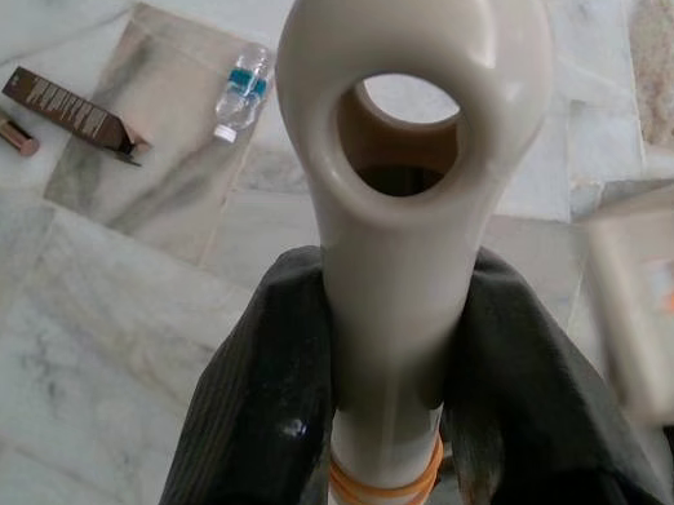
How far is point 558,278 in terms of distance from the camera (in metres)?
0.640

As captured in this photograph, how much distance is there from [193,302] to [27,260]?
24.6 centimetres

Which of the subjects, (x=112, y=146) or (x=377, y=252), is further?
(x=112, y=146)

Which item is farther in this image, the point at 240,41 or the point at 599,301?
the point at 240,41

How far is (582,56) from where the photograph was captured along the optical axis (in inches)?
26.75

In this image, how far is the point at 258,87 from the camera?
682 millimetres

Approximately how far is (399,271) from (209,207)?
671 mm

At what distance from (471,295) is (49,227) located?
2.550 ft

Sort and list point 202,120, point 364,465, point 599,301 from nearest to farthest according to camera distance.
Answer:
1. point 364,465
2. point 599,301
3. point 202,120

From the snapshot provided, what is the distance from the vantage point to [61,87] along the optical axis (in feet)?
2.276

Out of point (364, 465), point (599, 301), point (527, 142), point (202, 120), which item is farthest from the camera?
point (202, 120)

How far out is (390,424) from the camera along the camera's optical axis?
8.5 cm

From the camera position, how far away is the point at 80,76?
73.5 cm

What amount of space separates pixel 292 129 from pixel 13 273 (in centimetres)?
80.5

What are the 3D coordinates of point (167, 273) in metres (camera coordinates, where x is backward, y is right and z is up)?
(-0.708, -0.228, -0.027)

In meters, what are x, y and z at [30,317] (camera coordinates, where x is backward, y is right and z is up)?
(-0.725, -0.421, -0.088)

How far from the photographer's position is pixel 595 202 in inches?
25.55

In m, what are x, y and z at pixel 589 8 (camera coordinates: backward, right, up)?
(-0.685, 0.341, 0.330)

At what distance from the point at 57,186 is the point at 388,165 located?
2.551ft

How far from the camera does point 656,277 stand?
62.3 centimetres

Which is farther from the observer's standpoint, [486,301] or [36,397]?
[36,397]

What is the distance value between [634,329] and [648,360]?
0.038 metres

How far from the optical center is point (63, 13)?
746 mm
